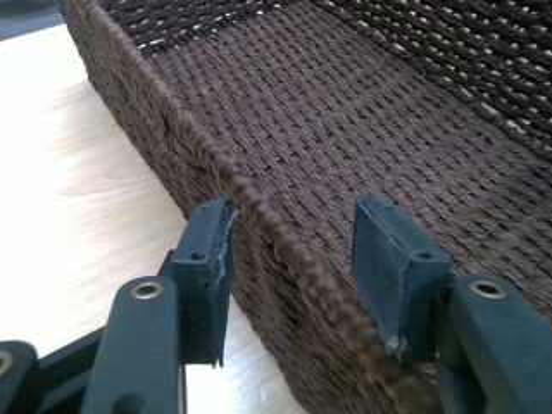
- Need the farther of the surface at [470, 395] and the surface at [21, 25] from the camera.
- the surface at [21, 25]
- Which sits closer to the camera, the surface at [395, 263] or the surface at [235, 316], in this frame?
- the surface at [395, 263]
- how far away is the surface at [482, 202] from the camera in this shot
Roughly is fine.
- approximately 25 centimetres
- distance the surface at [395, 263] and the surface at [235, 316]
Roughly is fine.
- approximately 14 centimetres
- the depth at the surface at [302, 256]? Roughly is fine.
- approximately 9 centimetres
